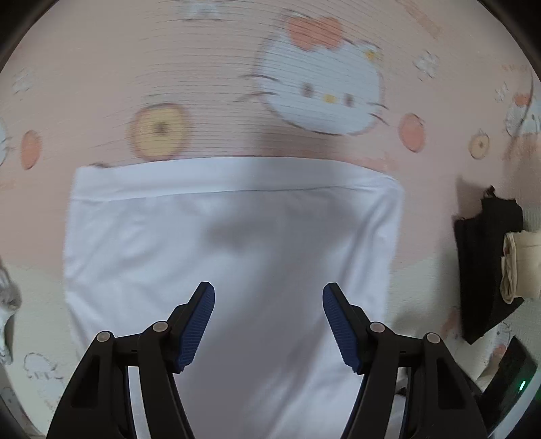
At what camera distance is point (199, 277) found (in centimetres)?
14.9

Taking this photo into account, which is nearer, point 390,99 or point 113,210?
point 113,210

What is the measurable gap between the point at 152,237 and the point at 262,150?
0.119 m

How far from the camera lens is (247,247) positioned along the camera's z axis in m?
0.159

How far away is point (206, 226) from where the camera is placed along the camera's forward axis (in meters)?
0.157

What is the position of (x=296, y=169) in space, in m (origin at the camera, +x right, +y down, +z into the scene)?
(0.025, -0.053, 0.177)

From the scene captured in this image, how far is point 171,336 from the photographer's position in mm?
67

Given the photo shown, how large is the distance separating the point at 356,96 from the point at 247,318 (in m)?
0.253

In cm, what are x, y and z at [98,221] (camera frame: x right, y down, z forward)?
(-14.5, -0.7, 13.4)

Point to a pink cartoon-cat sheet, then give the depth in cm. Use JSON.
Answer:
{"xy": [203, 88], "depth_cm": 15.2}

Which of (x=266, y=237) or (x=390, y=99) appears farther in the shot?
(x=390, y=99)

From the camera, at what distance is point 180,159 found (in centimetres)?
15.9

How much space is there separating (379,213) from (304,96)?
0.139m

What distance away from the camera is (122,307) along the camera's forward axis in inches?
5.15

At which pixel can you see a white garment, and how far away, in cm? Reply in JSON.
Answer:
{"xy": [233, 243], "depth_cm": 15.8}

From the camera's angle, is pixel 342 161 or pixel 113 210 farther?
pixel 342 161

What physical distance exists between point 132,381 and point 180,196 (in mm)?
177

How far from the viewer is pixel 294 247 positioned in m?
0.165

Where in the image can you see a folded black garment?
[487,257]

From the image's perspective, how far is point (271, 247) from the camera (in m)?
0.162
